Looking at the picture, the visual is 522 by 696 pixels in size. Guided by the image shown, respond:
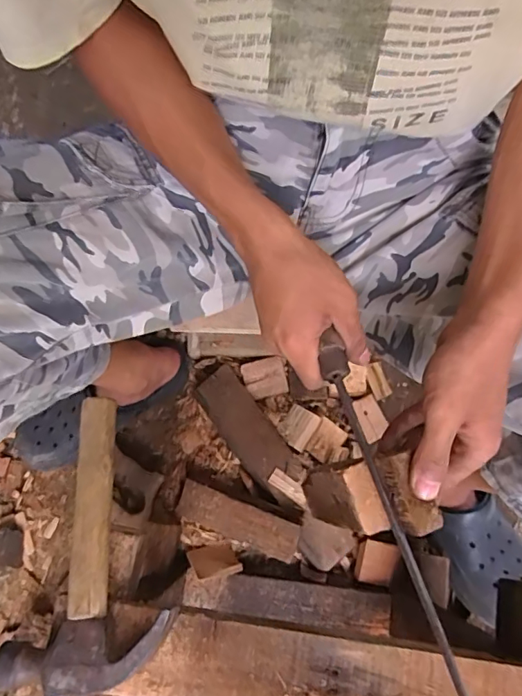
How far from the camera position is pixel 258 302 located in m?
0.38

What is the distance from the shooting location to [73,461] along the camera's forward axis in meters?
0.73

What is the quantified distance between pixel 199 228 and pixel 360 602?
1.773ft

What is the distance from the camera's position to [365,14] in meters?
0.28

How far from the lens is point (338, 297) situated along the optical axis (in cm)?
36.5

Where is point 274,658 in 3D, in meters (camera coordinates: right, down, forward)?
(0.010, 0.235, 0.376)

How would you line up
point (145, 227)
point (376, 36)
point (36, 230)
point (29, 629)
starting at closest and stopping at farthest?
point (376, 36), point (36, 230), point (145, 227), point (29, 629)

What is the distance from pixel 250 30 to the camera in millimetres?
297

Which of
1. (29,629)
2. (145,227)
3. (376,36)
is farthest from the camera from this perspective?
(29,629)

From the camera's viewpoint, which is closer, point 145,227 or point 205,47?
point 205,47

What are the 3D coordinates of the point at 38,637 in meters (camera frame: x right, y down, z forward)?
(-0.292, 0.380, 0.651)

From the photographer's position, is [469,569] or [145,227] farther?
[469,569]

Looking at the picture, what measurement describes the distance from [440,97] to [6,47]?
11.11 inches

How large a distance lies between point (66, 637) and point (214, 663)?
111 millimetres

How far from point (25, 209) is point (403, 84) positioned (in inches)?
10.66

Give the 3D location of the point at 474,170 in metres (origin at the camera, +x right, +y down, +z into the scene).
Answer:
(0.192, -0.160, 0.446)

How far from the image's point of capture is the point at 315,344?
372 millimetres

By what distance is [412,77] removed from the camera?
306mm

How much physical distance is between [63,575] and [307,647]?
469 mm

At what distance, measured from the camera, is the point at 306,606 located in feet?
2.20

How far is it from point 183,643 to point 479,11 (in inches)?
17.93

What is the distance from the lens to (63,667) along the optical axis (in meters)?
0.34

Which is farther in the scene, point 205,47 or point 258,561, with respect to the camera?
point 258,561
